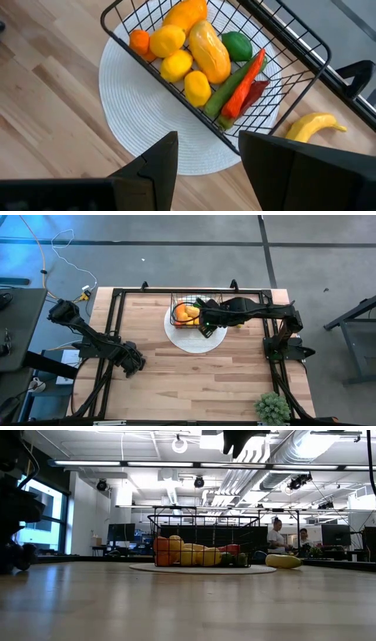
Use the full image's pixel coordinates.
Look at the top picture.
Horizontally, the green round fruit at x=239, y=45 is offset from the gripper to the right.
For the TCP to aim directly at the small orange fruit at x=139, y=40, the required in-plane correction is 9.6 cm left and 4.7 cm up.
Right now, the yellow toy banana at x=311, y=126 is 34.3 cm from the gripper tips.
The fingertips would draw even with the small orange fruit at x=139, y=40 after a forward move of 23.4 cm.
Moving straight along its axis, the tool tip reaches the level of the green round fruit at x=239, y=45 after 28.2 cm.
